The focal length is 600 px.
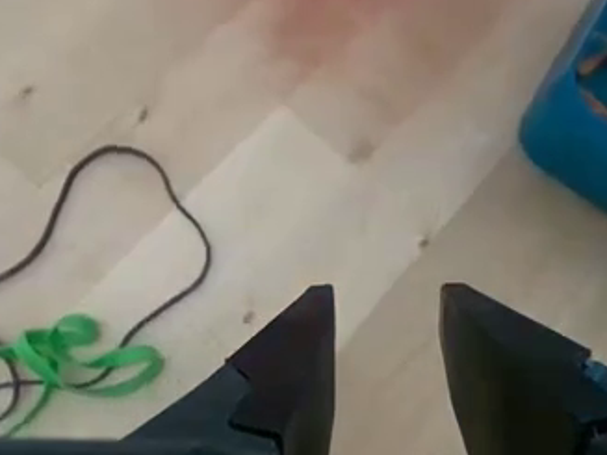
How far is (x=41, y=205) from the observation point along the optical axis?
0.259m

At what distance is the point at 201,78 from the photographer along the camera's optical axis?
0.278 m

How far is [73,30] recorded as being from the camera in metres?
0.276

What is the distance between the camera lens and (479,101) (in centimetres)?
29.0

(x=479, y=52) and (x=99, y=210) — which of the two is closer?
(x=99, y=210)

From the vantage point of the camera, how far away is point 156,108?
0.273m

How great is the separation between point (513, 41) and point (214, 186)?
0.167 meters

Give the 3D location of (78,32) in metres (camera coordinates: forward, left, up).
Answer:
(0.277, 0.102, 0.089)

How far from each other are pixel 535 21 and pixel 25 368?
0.288m

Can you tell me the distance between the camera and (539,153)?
272mm

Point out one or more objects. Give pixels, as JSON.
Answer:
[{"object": "dark band", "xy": [10, 275]}]

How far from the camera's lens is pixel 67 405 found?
0.243 metres

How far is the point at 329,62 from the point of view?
0.286 meters

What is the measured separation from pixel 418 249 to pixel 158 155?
123 mm

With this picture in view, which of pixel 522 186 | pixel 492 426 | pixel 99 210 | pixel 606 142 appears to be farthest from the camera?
pixel 522 186

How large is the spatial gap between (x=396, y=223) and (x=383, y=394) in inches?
2.95

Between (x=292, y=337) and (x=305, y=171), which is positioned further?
(x=305, y=171)

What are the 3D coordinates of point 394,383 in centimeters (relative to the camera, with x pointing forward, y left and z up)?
(25.7, -3.9, -6.7)
